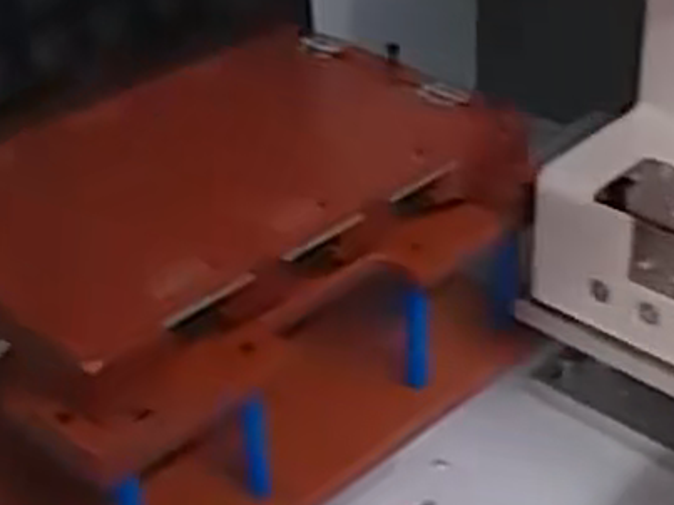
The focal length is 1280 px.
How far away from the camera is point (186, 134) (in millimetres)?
584

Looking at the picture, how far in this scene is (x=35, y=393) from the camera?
0.481 m

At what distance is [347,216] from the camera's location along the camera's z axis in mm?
529

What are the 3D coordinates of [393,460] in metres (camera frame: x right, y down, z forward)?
(0.028, 0.103, 0.630)

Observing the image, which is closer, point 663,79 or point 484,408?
point 663,79

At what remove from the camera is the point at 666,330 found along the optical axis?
0.535 meters

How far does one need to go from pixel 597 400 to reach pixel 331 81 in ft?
0.700

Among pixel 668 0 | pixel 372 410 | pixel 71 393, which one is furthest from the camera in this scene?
pixel 372 410

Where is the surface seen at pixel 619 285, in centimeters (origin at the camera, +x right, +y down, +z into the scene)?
(12.1, 1.4, 54.5)

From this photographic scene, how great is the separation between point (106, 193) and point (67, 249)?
4.2 cm

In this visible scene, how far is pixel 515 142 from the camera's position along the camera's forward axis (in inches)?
22.27

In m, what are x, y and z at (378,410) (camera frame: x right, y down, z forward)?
(0.020, 0.077, 0.624)

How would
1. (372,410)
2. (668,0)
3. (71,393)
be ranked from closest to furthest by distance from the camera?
(71,393) → (668,0) → (372,410)

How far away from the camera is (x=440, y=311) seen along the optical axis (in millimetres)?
621

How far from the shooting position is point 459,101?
0.598 m

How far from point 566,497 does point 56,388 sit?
267 mm

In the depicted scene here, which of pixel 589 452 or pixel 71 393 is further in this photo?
pixel 589 452

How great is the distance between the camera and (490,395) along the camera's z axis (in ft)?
2.189

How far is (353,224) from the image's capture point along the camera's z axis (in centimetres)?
52.9

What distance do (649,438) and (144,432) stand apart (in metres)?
0.286

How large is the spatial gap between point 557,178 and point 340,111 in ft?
0.368

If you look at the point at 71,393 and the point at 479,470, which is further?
the point at 479,470

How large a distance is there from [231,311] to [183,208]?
0.172ft
